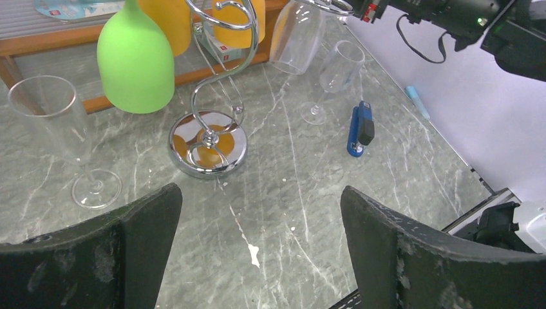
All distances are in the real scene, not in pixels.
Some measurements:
Distance (the point at (104, 206), the point at (89, 211)) = 2 cm
Distance (the point at (387, 77), the point at (275, 136)) = 45 cm
Distance (the point at (516, 31), the point at (232, 85)) = 48 cm
distance from camera to the point at (89, 211) = 41 cm
the point at (109, 277)-the point at (232, 85) closer to camera = The point at (109, 277)
the point at (275, 136) depth beyond the point at (104, 206) = 16 cm
the point at (516, 31) depth (from camera) = 28 cm
depth to the point at (387, 77) = 81 cm
